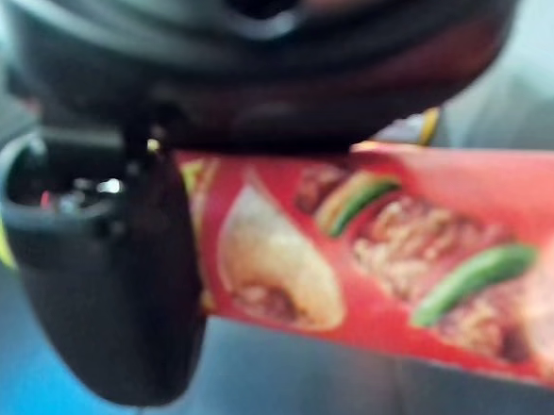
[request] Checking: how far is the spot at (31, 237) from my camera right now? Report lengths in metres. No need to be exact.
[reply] About 0.06 m from the camera.
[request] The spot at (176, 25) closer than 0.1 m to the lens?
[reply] Yes
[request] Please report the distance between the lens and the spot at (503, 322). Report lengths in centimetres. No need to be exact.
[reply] I'd estimate 6 cm.
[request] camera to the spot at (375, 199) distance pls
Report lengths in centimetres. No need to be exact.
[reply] That's 7 cm.
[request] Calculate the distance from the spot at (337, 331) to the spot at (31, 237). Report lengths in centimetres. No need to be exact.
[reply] Close to 8 cm.
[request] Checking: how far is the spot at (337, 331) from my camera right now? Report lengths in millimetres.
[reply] Its depth is about 75 mm.
